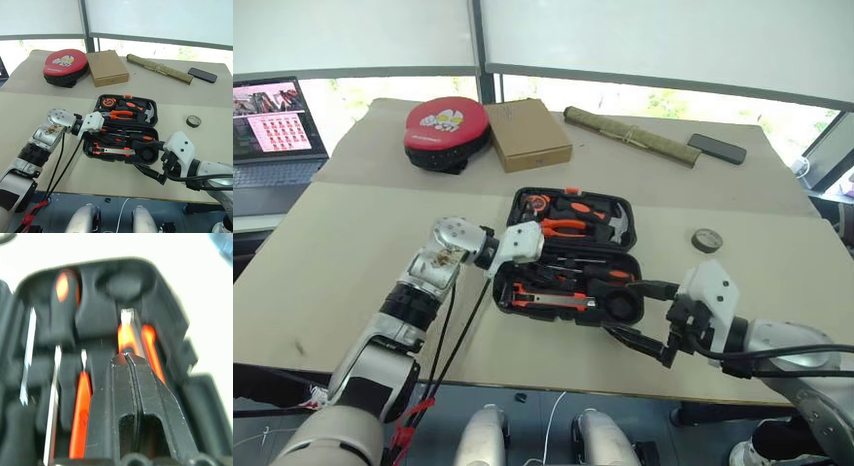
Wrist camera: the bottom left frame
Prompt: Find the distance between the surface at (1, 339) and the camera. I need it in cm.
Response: 14.6 cm

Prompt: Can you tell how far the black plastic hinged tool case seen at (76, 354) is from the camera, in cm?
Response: 14.7 cm

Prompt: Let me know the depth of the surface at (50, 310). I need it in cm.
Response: 17.0 cm

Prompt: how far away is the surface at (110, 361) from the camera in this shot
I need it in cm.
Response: 7.9 cm

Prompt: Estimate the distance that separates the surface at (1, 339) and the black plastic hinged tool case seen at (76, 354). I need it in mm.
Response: 60 mm

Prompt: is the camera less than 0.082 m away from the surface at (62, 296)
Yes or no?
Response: no

